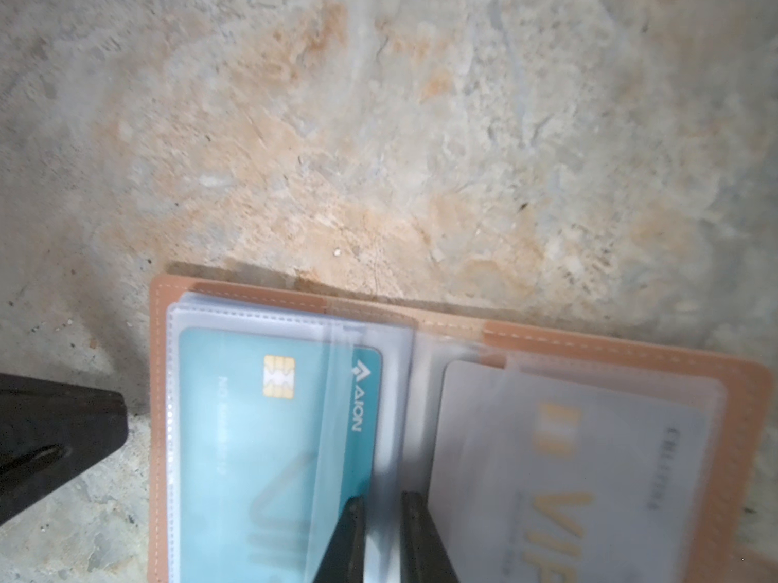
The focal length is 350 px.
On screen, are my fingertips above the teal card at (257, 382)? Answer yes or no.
no
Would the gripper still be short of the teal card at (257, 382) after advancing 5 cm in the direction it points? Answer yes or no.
no
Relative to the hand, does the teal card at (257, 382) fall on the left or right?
left
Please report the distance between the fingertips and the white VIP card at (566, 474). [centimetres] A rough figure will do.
5 cm
